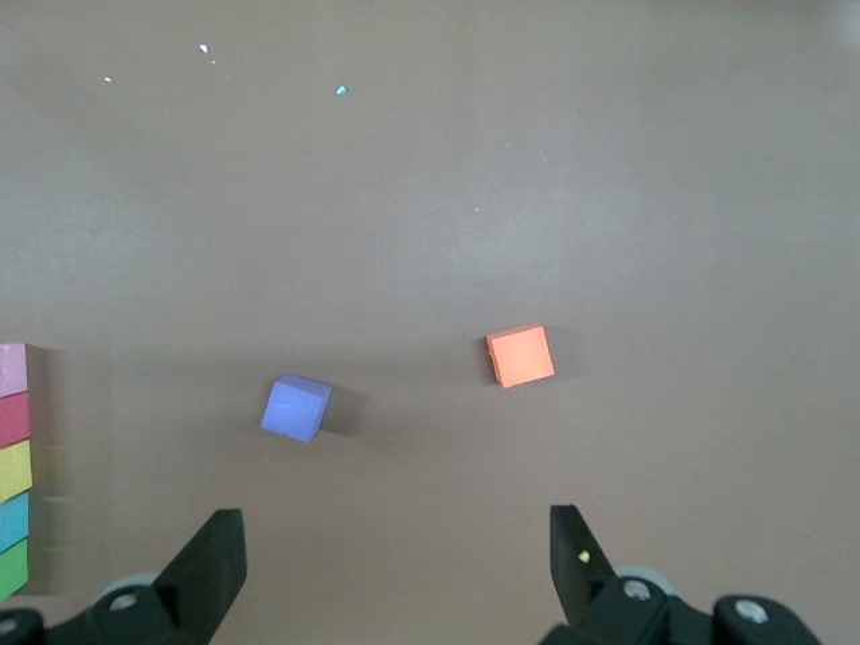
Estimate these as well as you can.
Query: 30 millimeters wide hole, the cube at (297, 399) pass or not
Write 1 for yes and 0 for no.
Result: 0
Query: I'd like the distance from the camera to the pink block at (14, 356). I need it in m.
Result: 0.65 meters.
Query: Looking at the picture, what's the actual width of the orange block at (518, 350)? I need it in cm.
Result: 6 centimeters.
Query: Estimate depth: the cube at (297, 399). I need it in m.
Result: 0.61 meters.
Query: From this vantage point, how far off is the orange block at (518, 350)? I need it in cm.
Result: 60 centimeters.
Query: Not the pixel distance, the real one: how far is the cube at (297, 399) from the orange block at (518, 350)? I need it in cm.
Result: 26 centimeters.
